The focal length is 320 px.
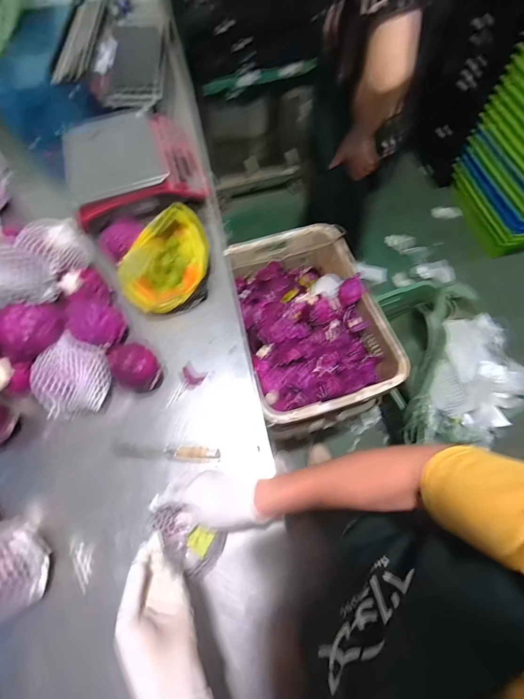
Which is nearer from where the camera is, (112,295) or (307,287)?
(112,295)

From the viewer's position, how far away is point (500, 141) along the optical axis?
5.496 ft

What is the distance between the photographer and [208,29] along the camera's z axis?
1.201 metres

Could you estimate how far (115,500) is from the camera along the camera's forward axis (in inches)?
21.90

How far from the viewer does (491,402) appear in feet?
3.464

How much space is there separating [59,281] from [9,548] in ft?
1.506

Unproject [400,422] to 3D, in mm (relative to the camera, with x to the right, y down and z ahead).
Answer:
(556, 294, 1269)

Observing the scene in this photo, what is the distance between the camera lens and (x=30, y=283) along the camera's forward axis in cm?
58.1

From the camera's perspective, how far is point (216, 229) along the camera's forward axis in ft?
2.634

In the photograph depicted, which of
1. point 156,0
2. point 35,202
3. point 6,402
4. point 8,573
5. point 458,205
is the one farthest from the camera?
point 458,205

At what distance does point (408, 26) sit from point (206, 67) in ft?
3.375

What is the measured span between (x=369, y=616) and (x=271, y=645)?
267mm

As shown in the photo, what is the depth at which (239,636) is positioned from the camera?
1.523 feet

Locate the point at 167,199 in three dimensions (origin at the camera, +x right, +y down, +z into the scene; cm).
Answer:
(-23.2, -37.0, 77.9)

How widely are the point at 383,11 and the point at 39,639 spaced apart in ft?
3.973

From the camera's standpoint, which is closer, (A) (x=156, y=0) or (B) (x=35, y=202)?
(B) (x=35, y=202)

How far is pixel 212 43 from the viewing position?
1.236m

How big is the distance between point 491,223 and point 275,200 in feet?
4.176

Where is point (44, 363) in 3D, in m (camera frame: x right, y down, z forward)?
(-0.366, 0.024, 0.533)

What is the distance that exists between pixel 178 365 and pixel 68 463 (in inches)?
10.43

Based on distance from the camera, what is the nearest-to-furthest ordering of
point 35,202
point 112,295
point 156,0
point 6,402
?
1. point 6,402
2. point 112,295
3. point 35,202
4. point 156,0

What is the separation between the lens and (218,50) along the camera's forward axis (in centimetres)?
125.6

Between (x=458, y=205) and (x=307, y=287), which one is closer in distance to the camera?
(x=307, y=287)
